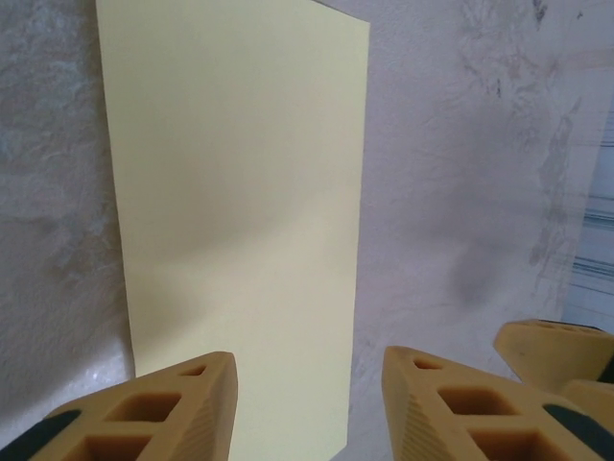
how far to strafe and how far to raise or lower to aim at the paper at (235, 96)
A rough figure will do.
left 2 cm; up 6 cm

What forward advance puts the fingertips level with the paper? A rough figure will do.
4 cm

